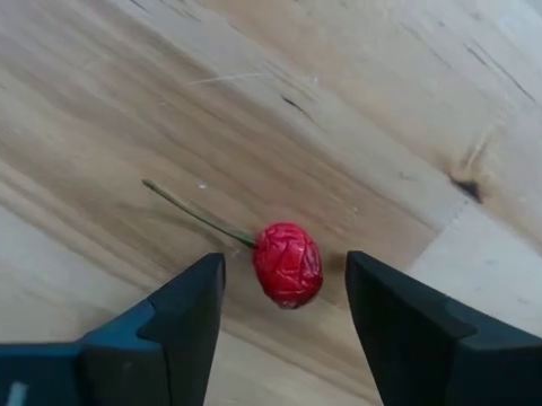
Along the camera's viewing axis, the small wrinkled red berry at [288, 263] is 0.097 meters out.
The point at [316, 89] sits 0.100 meters from the camera.
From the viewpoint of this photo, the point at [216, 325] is 0.096 meters away.
